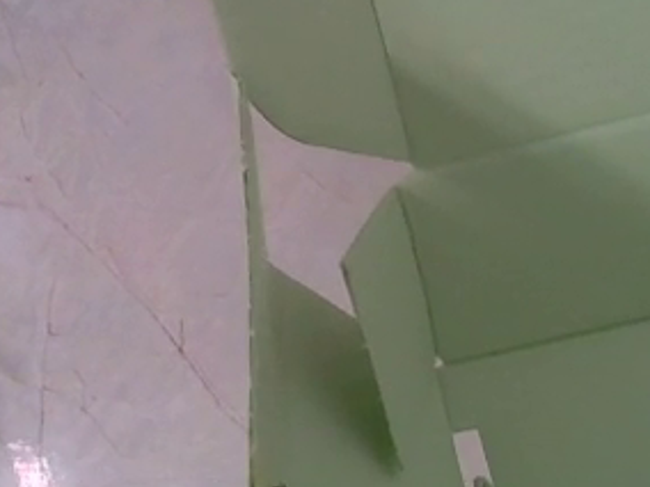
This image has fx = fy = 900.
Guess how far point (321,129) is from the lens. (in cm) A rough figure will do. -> Approximately 17 cm.
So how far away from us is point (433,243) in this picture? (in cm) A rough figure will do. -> Approximately 19 cm.
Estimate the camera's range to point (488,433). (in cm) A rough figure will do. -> Approximately 19 cm.
